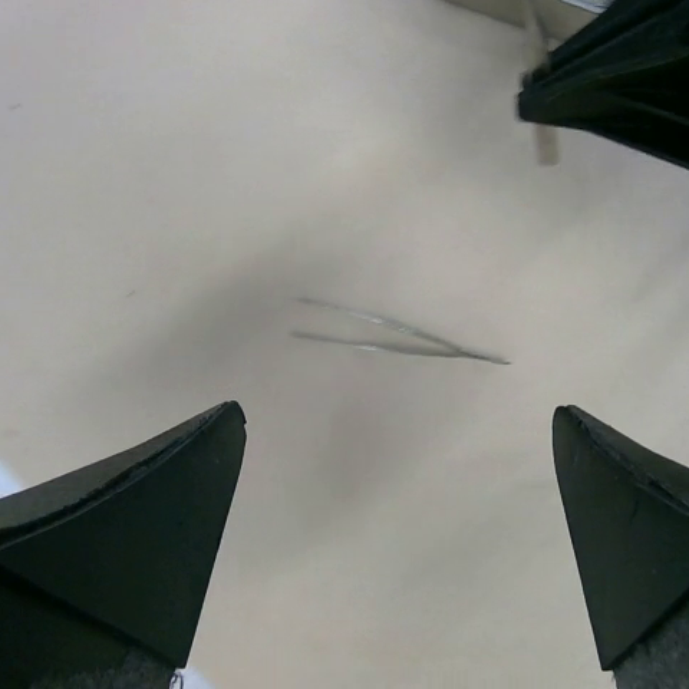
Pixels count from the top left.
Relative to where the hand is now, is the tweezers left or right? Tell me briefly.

Right, that's it.

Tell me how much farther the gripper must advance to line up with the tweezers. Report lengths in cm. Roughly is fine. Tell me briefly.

The tweezers is 14 cm ahead.

